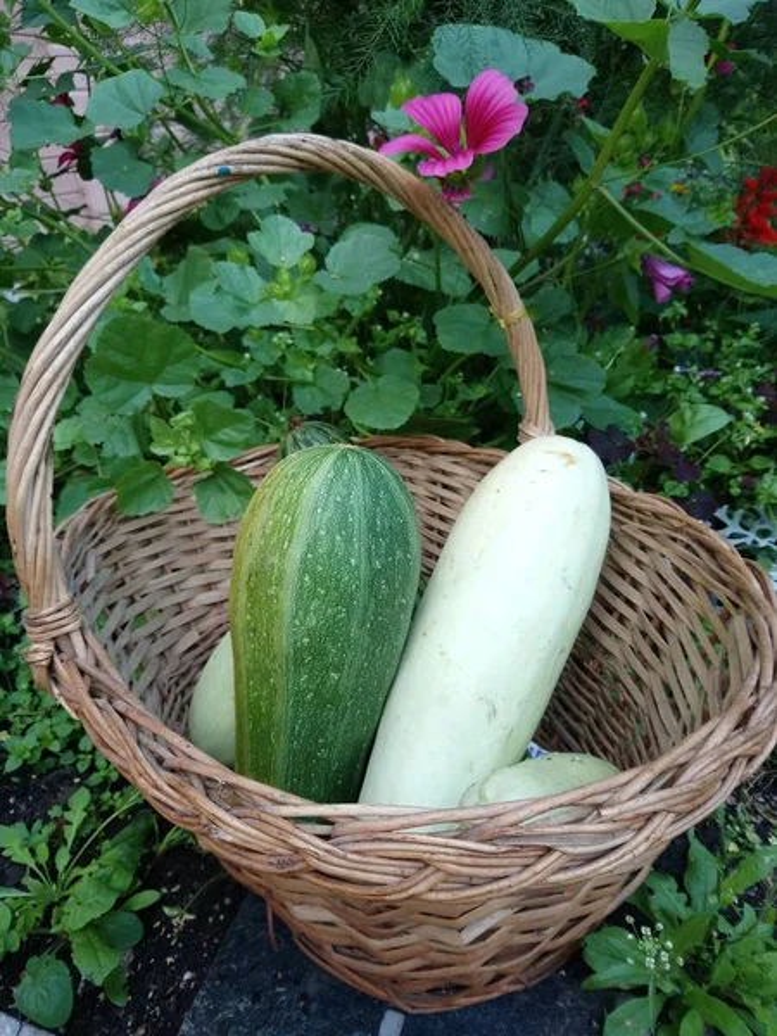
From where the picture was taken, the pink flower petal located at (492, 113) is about 79.9 centimeters away.
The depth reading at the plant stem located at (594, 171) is 84.3 centimeters.
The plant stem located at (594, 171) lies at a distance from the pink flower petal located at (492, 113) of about 9.7 centimeters.
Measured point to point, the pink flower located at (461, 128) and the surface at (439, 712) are 43.7 centimeters apart.
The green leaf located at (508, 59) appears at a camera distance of 87.2 centimeters.
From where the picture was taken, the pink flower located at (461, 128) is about 84.1 centimeters away.
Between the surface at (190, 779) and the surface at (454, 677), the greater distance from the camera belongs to the surface at (454, 677).
